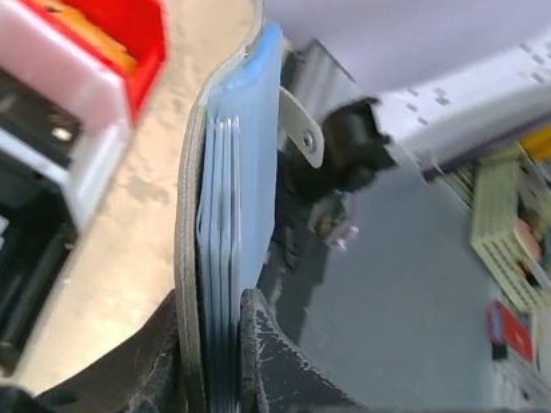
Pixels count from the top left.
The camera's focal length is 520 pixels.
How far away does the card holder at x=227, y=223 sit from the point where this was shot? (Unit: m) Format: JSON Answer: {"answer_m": 0.107}
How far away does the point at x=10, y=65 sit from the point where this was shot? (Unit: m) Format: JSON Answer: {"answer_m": 0.425}
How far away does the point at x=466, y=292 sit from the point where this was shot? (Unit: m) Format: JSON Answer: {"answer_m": 0.875}
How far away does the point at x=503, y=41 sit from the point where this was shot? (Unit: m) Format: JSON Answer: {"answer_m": 0.771}
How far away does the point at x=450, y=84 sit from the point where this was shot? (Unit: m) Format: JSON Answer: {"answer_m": 0.533}
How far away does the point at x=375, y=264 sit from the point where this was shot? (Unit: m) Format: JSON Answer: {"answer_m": 0.723}
